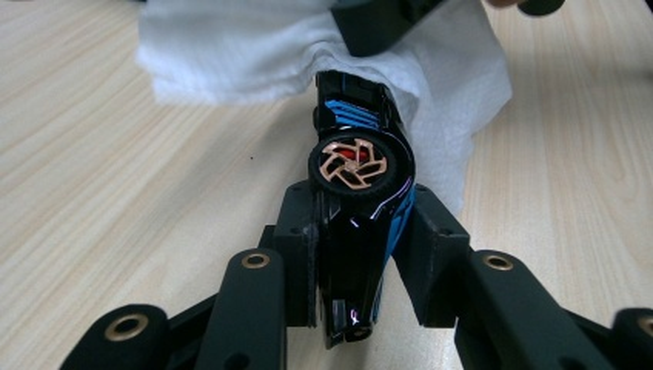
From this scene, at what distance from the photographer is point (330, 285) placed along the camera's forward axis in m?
0.08

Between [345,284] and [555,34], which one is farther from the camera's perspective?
[555,34]

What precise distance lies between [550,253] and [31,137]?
0.854 ft

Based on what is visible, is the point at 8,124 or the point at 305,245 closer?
the point at 305,245

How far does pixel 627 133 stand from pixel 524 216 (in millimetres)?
103

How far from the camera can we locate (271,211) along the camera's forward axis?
15.2cm

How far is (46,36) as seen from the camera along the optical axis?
0.24 m

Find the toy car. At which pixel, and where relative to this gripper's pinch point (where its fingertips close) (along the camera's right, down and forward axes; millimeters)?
[358,208], offset (-3, -2, -39)

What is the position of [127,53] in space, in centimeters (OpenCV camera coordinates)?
(-13.7, -9.1, 22.8)

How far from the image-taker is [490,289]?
0.06 meters

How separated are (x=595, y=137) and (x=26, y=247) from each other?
0.29 m

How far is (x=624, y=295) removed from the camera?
133 millimetres

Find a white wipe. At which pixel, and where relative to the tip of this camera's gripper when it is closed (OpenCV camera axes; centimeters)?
(308,47), offset (-1.5, -5.0, -1.0)

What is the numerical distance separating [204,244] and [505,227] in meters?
0.13

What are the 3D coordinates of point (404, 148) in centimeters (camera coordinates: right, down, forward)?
(1.9, -0.9, 8.1)

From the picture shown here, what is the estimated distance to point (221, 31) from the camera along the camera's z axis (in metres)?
0.10

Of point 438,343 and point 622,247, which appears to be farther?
point 622,247

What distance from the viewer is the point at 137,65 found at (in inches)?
8.62

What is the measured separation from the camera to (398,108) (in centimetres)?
9.2
